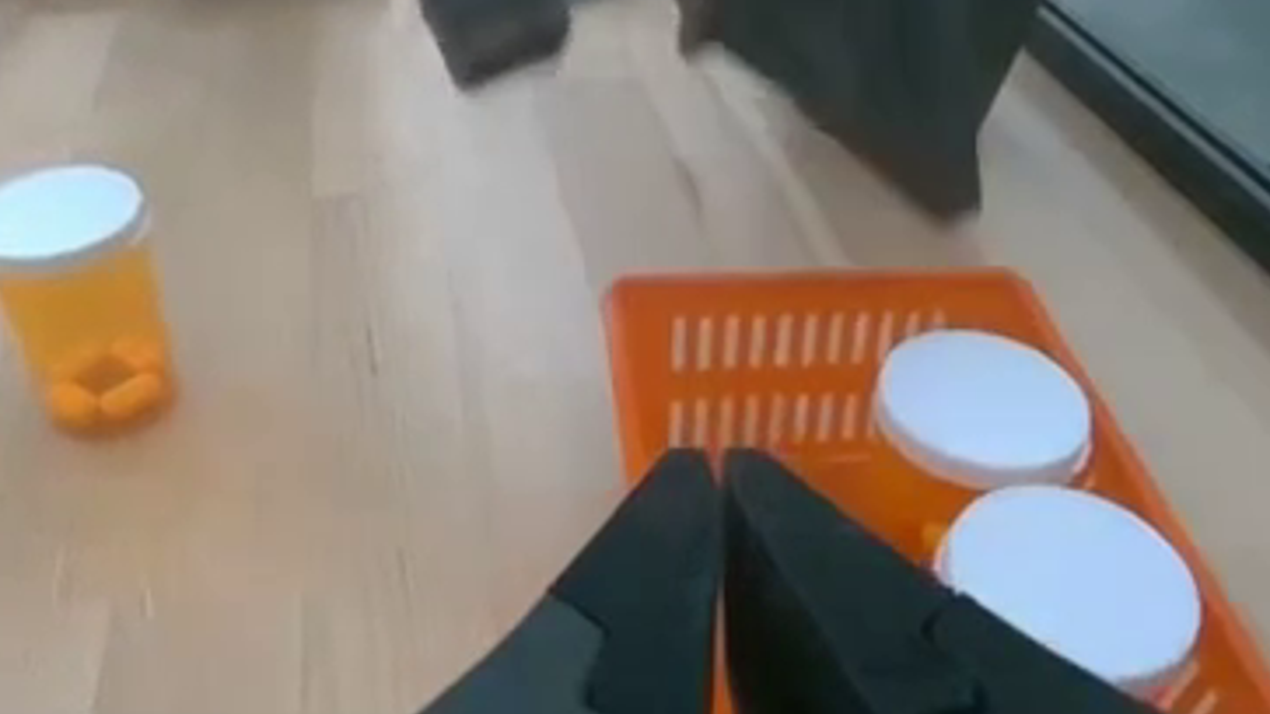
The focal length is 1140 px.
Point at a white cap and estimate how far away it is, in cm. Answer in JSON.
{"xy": [981, 407], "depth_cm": 25.0}
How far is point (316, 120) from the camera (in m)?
0.470
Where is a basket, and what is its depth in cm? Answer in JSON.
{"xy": [746, 351], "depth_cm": 30.9}
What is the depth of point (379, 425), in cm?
33.1
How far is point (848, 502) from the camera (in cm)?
31.2
